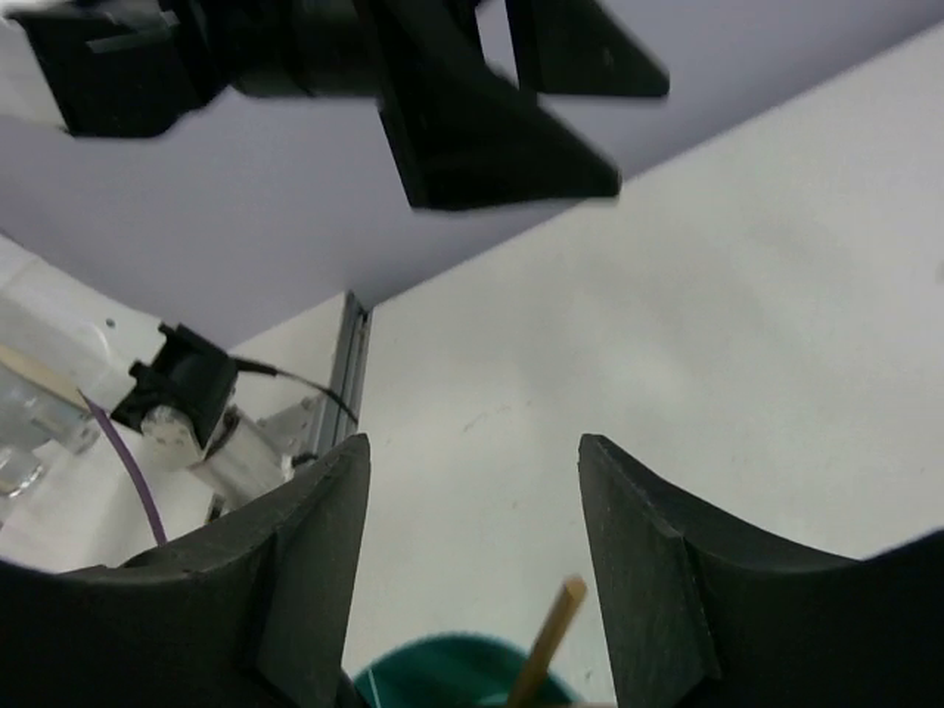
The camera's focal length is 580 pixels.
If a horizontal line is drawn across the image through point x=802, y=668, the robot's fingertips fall above it.
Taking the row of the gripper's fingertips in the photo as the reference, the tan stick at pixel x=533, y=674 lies below it.
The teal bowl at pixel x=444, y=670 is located 16 cm from the end effector's fingertips.
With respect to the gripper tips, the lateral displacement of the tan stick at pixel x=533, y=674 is 2 cm to the right.
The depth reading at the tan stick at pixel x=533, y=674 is 22 cm.
